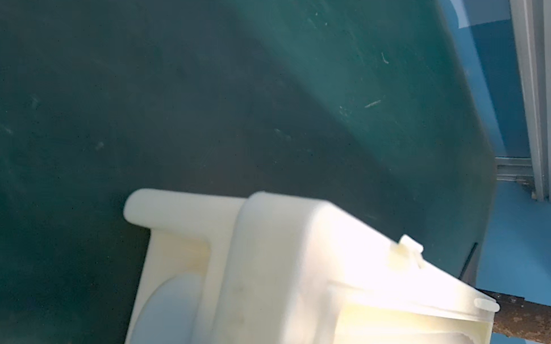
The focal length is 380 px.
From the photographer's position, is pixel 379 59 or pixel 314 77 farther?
pixel 379 59

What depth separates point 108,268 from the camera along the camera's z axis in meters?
0.125

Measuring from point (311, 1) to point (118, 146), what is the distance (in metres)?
0.122

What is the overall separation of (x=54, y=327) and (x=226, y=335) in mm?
70

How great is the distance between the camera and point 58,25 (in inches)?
4.36

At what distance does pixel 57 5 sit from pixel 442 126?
1.183 feet

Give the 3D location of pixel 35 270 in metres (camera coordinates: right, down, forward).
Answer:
(-0.069, 0.027, 0.109)

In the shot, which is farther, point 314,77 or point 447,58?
point 447,58

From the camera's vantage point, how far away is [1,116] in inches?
3.99

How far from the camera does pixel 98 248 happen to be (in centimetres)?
12.3

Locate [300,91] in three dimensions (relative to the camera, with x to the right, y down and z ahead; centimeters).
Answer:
(1.3, -3.7, 19.7)

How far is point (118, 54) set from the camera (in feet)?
0.406

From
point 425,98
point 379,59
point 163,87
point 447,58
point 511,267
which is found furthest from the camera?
point 511,267

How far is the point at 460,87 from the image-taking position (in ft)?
1.387

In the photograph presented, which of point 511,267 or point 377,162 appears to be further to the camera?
point 511,267

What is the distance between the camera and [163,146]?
13.8cm

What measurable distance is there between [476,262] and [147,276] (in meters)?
0.642

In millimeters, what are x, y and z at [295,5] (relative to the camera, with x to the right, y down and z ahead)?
(10, -72, 188)

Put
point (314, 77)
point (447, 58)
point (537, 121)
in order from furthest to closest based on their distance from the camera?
point (537, 121), point (447, 58), point (314, 77)

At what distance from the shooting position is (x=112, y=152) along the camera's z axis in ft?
0.406

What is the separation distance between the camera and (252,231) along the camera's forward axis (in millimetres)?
80

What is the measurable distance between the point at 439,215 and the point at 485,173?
0.238 metres

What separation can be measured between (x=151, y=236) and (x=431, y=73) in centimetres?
29.8
